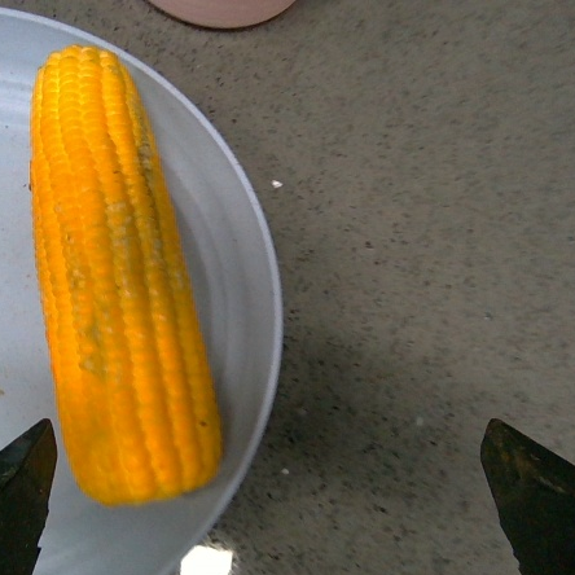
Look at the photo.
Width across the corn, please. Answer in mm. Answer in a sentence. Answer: That'd be about 46 millimetres.
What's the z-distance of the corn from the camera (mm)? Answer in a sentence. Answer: It's about 148 millimetres away.
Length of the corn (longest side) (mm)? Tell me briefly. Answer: close to 149 millimetres
